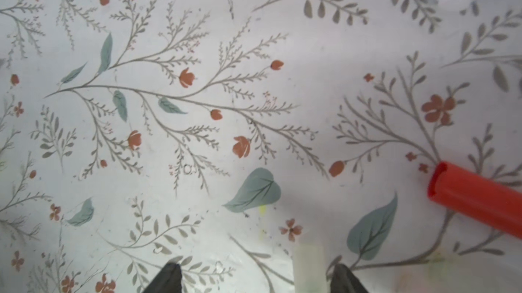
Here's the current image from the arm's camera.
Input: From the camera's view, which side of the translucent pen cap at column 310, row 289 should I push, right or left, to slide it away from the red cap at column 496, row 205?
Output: right
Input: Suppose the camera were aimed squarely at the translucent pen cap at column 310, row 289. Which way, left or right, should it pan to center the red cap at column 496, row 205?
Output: right
